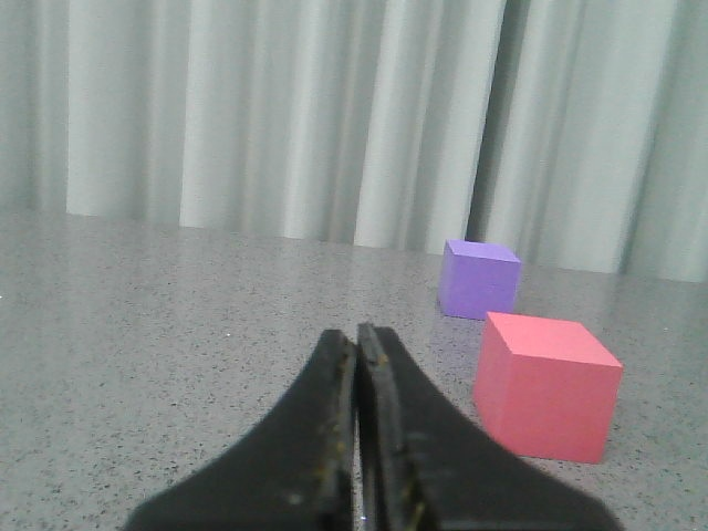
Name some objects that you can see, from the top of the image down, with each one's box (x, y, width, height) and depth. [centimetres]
- purple box: [438, 240, 83, 80], 49.4 cm
- red box: [472, 312, 151, 150], 29.6 cm

